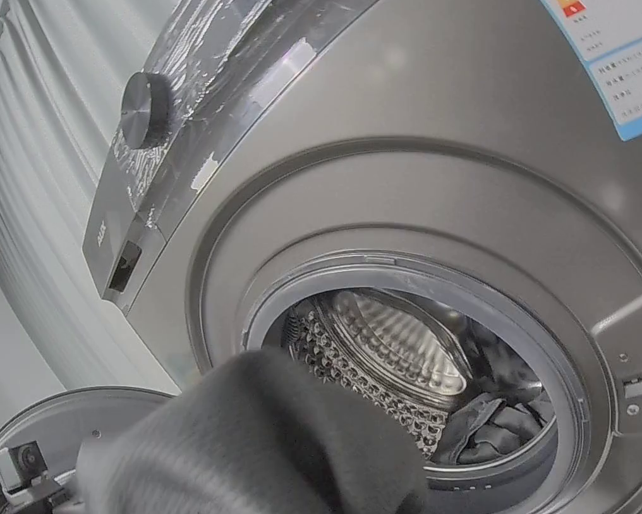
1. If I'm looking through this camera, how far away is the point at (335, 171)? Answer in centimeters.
It's about 20.0 cm away.
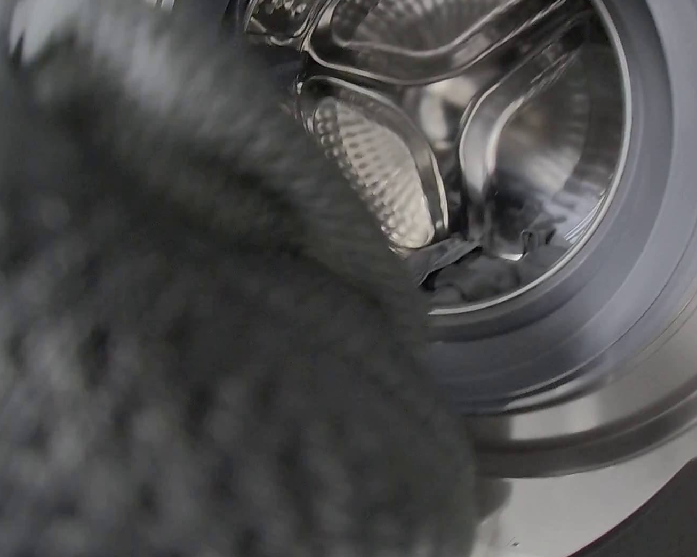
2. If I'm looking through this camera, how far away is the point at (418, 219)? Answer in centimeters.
It's about 43.8 cm away.
